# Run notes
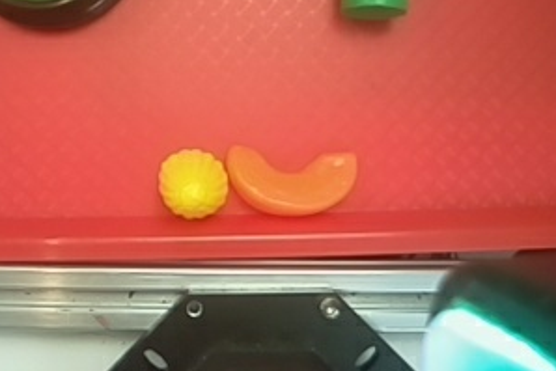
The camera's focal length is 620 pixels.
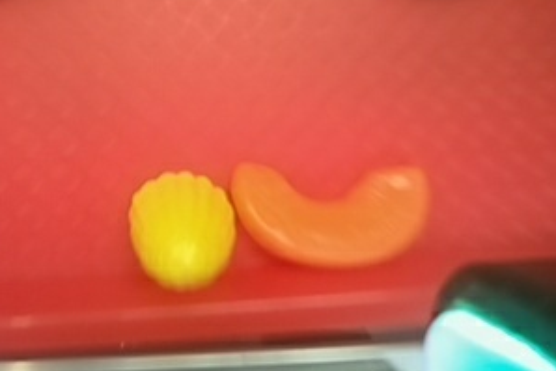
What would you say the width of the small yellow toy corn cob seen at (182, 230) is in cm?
2.9 centimeters
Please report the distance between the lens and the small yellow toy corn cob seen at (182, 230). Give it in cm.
16.2 centimeters
